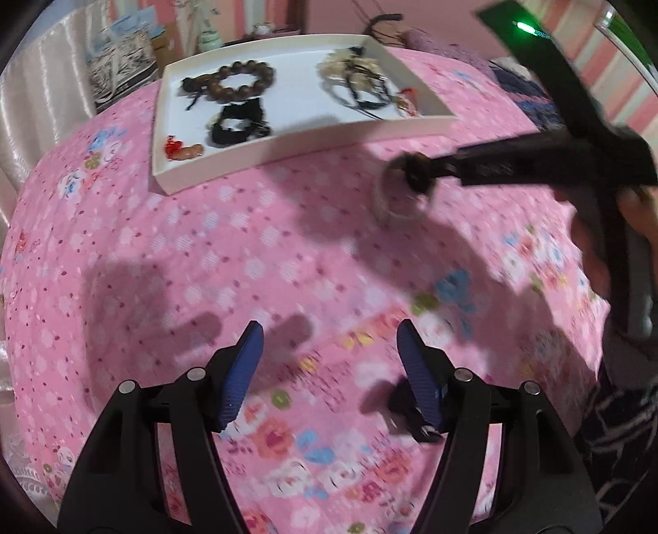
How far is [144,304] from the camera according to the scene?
16.5 centimetres

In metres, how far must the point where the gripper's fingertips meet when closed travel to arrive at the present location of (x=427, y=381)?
0.06

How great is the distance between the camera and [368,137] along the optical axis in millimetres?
240

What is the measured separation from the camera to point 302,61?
29.2 cm

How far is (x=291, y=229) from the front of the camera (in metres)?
0.20

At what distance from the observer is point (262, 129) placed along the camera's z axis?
22.4 centimetres

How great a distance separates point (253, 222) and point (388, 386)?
16.7 cm

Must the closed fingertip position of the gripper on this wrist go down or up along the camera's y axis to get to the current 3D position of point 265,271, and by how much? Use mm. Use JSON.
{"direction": "up", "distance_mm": 28}

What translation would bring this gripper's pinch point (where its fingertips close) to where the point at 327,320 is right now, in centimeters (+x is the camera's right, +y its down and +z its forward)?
(0.0, 0.8, 5.2)

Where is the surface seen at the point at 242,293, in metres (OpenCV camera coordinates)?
(-0.065, 0.023, 0.182)

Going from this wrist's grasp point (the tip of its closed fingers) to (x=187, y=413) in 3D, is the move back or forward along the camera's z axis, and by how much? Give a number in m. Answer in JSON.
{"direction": "back", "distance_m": 0.076}

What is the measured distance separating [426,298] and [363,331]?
2.41 inches

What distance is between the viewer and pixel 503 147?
94mm

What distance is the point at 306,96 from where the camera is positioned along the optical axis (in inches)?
10.36

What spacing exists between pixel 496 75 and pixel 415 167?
1494 mm

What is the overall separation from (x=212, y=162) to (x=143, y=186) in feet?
0.29

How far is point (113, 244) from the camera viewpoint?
174mm

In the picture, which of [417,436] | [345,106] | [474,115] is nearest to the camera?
[417,436]

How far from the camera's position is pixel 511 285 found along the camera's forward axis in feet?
0.70

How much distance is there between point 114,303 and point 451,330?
0.29 metres

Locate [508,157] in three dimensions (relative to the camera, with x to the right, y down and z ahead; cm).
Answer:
(8.7, -5.1, 9.3)

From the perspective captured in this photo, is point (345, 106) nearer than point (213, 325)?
No

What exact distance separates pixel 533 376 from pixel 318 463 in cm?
22.9

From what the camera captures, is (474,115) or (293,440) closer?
(293,440)

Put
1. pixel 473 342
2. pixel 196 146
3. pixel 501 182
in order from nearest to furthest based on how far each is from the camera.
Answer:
pixel 501 182, pixel 473 342, pixel 196 146

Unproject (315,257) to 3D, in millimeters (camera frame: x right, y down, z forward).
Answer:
(-10, -4, 198)
